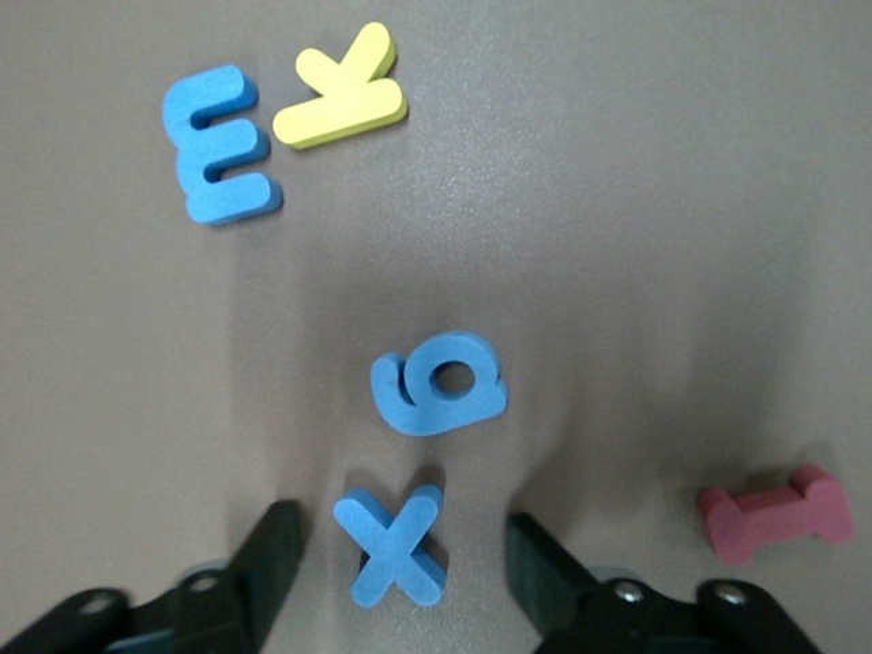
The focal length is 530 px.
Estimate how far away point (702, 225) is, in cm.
12.7
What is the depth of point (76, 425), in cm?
15.6
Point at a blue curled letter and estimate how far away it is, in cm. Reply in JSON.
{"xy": [416, 408], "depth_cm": 13.5}
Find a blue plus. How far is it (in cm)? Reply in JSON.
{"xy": [391, 538], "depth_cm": 14.0}
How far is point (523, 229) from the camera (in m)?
0.133
